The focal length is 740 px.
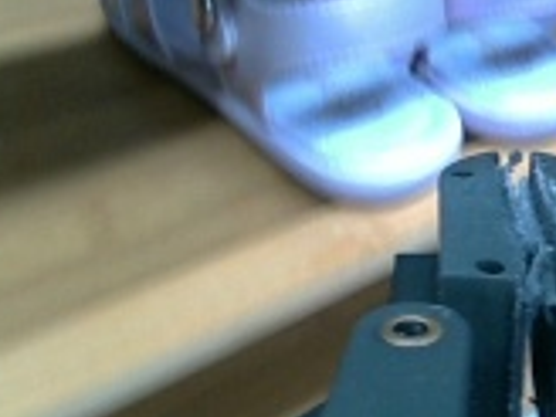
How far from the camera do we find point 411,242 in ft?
0.670

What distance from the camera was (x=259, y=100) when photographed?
0.218m

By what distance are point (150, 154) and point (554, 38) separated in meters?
0.136

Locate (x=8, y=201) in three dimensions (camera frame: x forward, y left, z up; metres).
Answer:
(0.226, 0.072, 0.002)

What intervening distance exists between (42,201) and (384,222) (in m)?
0.095

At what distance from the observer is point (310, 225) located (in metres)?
0.208

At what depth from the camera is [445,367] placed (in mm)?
64

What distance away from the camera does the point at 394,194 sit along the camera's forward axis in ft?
0.672

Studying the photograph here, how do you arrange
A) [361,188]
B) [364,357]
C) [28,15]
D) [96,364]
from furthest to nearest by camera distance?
[28,15], [361,188], [96,364], [364,357]

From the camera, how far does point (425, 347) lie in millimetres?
67

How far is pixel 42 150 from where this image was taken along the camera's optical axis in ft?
0.793

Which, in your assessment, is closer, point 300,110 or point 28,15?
point 300,110

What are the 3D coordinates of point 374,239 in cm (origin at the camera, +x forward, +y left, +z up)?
(20.3, -2.7, -0.8)

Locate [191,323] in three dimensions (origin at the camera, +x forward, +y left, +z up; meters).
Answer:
(0.187, 0.019, -0.028)

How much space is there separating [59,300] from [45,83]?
9.8cm

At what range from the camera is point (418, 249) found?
0.205 metres

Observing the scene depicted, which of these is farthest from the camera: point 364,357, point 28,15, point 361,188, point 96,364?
point 28,15

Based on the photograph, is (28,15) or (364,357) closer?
(364,357)

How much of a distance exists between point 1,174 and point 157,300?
0.071 meters

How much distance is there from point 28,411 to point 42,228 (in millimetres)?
58

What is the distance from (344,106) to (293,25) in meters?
0.042

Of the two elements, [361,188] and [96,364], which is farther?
[361,188]

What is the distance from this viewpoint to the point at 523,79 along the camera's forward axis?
0.724 feet
